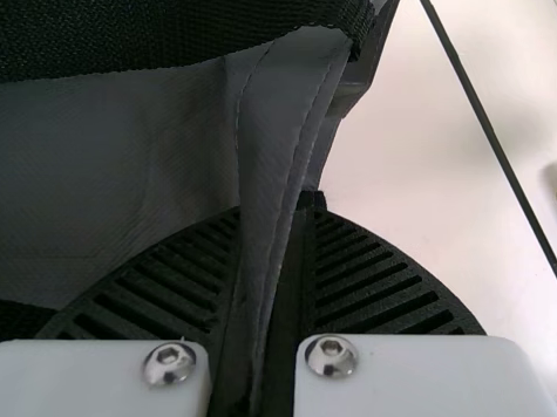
The camera is separated from point x=447, y=202 by forty-seven centimetres.
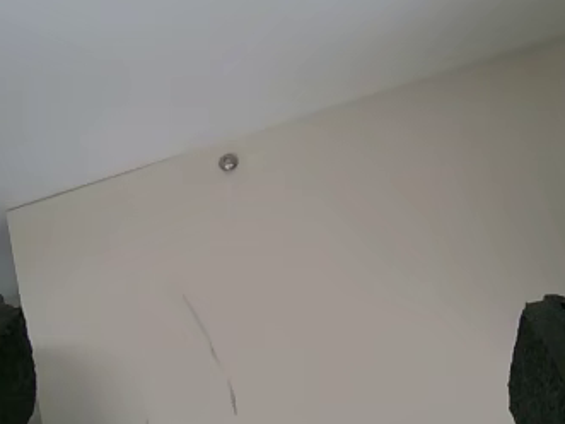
The camera is separated from point x=99, y=382 by forty-five centimetres.
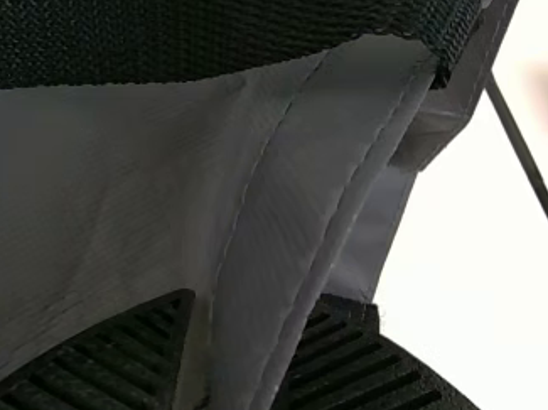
The camera is separated from point x=542, y=375 by forty-eight centimetres.
